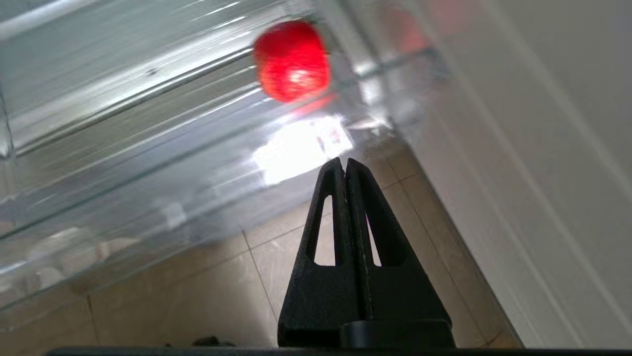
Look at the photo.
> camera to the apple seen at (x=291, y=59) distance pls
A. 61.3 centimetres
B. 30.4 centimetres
B
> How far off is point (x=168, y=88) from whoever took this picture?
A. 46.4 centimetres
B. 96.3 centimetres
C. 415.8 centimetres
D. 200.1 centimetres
A
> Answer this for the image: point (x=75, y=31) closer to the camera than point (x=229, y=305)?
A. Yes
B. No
A
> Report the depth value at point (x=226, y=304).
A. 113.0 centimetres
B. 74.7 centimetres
A
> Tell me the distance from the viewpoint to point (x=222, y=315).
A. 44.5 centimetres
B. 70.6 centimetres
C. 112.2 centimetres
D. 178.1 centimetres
C
